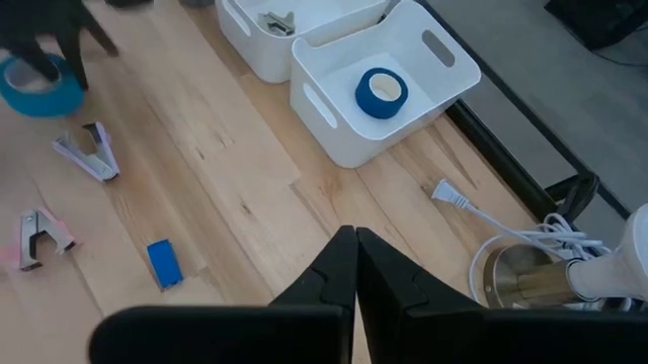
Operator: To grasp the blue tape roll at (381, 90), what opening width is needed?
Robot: 5.9 centimeters.
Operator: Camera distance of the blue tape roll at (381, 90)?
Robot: 40.8 centimeters.
